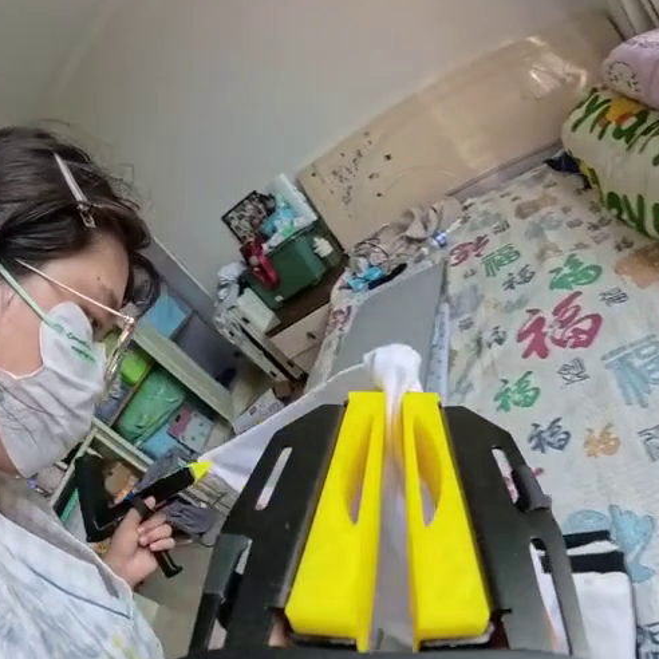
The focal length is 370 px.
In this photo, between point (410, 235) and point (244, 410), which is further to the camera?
point (244, 410)

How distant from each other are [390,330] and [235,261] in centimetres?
155.2

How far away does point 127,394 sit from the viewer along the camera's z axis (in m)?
2.517

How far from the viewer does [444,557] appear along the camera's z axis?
0.195 feet

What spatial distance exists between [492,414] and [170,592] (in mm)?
2307

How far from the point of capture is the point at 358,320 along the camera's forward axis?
1684 millimetres

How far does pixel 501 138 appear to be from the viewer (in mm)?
1841

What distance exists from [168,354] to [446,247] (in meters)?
2.070

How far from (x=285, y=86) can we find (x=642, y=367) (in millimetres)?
2387

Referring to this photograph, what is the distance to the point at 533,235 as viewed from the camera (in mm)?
1222

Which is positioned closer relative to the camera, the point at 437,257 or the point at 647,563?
the point at 647,563

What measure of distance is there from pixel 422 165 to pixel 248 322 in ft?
4.737

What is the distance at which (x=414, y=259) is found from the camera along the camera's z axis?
1.760 m

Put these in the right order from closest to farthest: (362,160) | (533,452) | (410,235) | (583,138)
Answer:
(533,452) < (583,138) < (410,235) < (362,160)

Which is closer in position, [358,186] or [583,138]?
[583,138]

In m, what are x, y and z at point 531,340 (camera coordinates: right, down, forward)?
(0.495, 0.014, 0.843)

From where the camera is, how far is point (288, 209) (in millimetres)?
2377

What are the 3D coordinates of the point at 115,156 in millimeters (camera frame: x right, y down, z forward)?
(-1681, -1388, 2618)

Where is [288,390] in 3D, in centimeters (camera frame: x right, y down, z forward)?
(-28.3, 40.2, 252.3)

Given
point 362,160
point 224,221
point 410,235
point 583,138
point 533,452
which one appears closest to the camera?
point 533,452

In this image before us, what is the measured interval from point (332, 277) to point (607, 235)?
161.7 centimetres

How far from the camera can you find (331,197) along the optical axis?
92.01 inches

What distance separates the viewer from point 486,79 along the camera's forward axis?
1753mm
